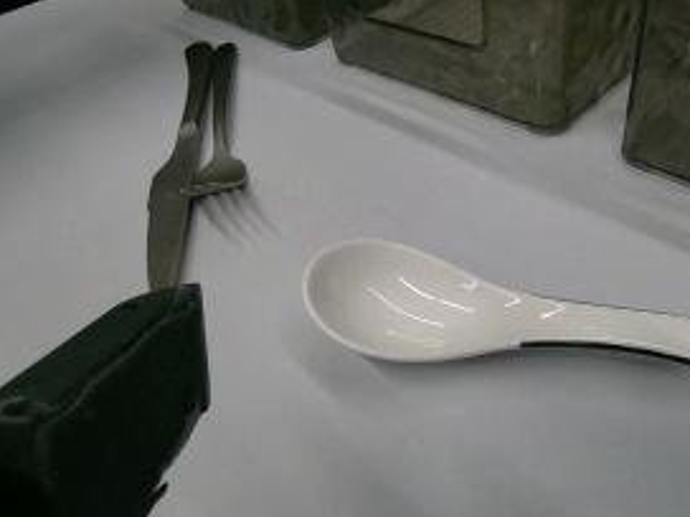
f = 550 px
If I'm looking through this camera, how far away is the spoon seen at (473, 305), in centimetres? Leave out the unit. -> 16.3
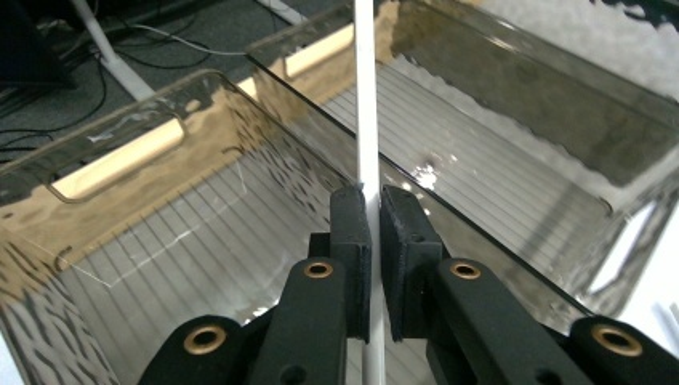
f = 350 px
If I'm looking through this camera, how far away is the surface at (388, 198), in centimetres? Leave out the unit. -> 9.7
